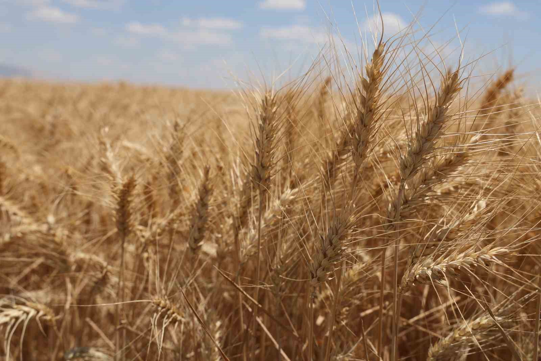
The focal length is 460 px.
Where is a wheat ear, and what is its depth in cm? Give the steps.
Position in the image: (450, 266)
Edge pixels: (401, 282), (511, 250)
Apparent span = sqrt((511 - 401)^2 + (282 - 250)^2) = 115 px
True span: about 8.0 cm
Depth = focal length * true span / apparent span = 460 * 8.0 / 115 = 32.0 cm
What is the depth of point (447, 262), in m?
0.32
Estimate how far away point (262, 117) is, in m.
0.38
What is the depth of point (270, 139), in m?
0.38
